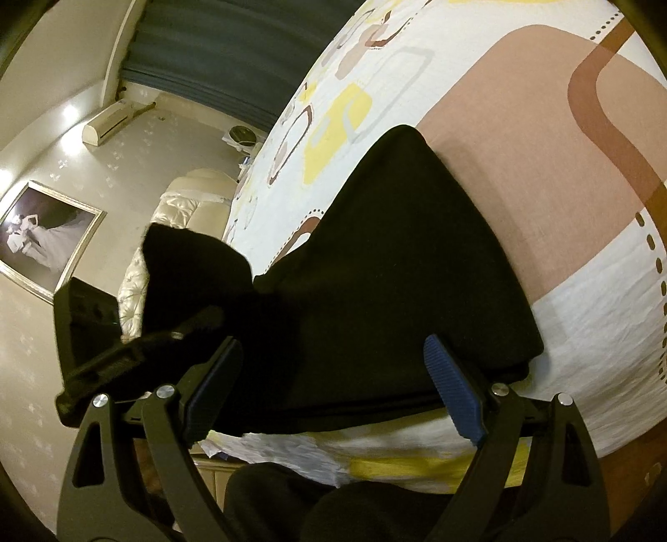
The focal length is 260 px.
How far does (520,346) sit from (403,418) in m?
0.084

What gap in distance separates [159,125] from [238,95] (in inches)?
43.13

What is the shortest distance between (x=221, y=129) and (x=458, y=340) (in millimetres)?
3662

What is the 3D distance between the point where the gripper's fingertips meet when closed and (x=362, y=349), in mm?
31

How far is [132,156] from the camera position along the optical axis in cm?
186.9

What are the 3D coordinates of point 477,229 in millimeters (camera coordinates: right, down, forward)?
(75, -20, 119)

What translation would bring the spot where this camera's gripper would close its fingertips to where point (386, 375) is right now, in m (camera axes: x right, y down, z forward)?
(0.028, 0.022, 0.003)

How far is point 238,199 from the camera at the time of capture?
1576mm

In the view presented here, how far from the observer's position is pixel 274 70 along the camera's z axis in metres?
2.229

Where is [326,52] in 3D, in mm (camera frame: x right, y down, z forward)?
(-42, -1191, 1051)

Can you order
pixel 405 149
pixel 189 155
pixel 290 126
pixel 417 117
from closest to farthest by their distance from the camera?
pixel 405 149, pixel 417 117, pixel 290 126, pixel 189 155

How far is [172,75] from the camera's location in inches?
80.60

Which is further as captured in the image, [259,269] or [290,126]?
[290,126]

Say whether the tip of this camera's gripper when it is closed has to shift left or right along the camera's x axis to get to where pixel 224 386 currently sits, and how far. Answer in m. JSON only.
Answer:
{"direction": "left", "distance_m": 0.044}

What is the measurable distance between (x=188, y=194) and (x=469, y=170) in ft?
6.575

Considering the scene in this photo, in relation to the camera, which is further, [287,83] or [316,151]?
[287,83]

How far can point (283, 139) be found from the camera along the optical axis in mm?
875

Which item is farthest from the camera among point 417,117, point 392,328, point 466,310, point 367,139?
point 367,139

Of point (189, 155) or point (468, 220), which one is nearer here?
point (468, 220)

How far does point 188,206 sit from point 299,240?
1671mm

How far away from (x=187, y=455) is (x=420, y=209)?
0.162m

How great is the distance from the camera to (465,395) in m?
0.069

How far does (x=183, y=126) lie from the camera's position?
2.534 m

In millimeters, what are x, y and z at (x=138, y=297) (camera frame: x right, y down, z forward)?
(-1095, 161, 1138)

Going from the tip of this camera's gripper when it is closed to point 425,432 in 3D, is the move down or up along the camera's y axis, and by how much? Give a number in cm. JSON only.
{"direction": "down", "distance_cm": 5.8}

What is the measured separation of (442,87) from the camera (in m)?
0.192

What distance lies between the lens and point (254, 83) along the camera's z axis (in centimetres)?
234.2
